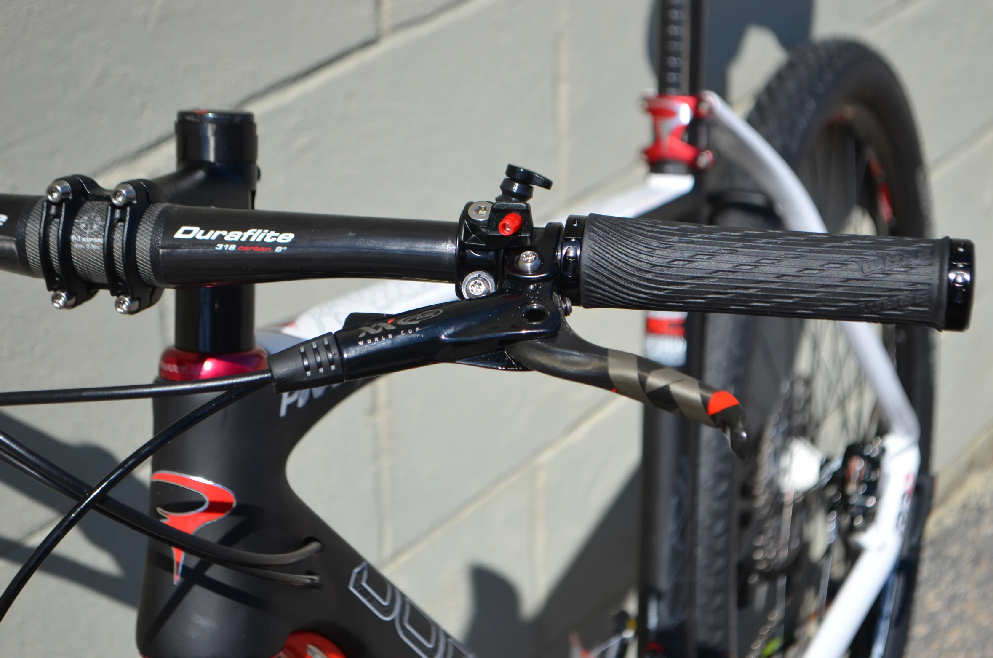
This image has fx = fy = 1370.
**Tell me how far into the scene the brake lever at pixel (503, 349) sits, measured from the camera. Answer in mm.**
483 millimetres.

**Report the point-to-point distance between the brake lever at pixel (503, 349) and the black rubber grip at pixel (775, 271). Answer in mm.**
99 millimetres.

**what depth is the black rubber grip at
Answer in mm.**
480 millimetres.

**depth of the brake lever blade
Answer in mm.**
465 millimetres.

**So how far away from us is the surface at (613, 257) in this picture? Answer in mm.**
492 millimetres.

